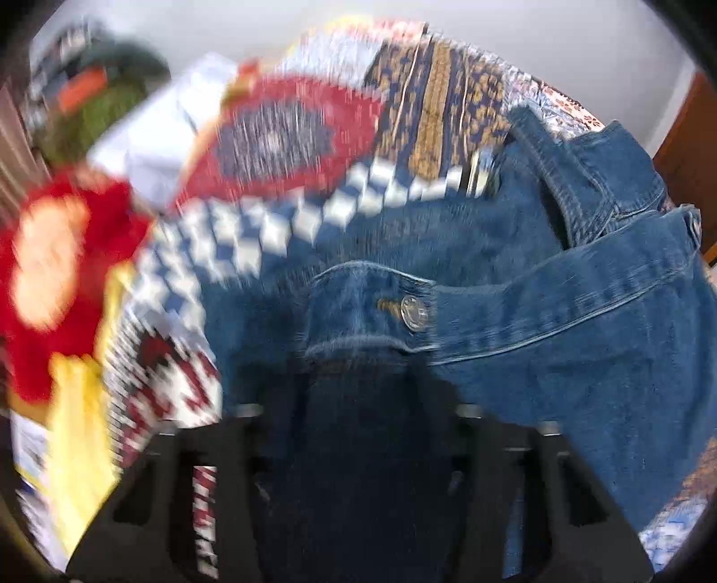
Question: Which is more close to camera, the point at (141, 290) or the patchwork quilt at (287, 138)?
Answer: The point at (141, 290).

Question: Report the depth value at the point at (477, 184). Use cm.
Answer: 16.4 cm.

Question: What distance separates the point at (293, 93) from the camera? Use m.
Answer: 0.234 m.

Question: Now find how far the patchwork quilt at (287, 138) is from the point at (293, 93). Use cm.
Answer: 6.8 cm.

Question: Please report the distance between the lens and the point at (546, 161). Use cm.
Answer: 12.9 cm.

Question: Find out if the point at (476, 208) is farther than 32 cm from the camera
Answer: No.

